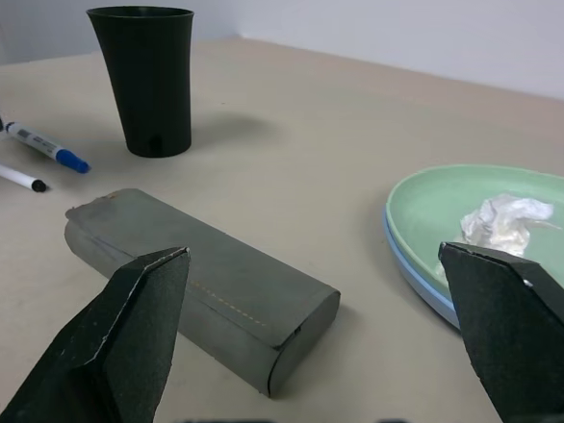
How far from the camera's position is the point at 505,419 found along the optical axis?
0.243 feet

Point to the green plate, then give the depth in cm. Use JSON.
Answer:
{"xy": [439, 209], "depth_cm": 26.5}

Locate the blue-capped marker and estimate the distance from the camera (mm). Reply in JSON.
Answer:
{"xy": [48, 148], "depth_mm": 316}

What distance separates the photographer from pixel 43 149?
0.319 meters

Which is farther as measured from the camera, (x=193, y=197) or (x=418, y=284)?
(x=193, y=197)

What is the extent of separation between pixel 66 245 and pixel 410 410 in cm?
21.0

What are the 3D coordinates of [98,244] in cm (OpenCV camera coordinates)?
(-9.5, 1.7, 19.2)

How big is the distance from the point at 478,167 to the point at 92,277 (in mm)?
270

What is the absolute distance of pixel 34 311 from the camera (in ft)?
0.603

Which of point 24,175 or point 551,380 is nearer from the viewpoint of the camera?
point 551,380

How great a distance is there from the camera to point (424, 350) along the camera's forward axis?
178 millimetres

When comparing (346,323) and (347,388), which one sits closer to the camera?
(347,388)

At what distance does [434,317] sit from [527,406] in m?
0.132

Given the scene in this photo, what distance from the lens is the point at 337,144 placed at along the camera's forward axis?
0.376 meters

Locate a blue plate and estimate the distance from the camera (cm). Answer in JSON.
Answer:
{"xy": [413, 271], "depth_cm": 18.6}

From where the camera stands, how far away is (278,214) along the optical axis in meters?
0.265

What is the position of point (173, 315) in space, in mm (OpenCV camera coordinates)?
(-26, 25, 89)

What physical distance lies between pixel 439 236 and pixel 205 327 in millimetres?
160

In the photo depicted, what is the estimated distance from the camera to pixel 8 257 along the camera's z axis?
0.216m

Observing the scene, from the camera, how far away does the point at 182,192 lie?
0.935 feet
